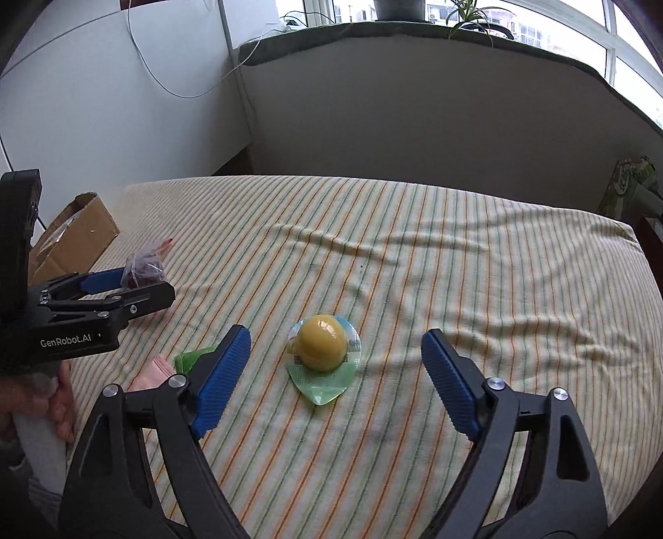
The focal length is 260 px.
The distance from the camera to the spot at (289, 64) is 0.48 m.
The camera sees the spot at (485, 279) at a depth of 0.14 m.
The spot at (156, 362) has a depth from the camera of 0.13 m.
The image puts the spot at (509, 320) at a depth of 0.12 m.
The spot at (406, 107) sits 0.48 m from the camera.
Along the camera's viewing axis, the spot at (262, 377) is 0.12 m out.
